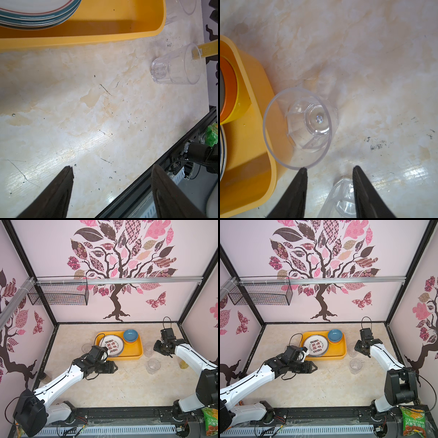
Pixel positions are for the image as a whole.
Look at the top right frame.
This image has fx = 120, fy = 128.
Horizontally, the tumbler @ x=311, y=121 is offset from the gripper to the left.
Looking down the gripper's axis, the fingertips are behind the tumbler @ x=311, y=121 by 4.8 in.
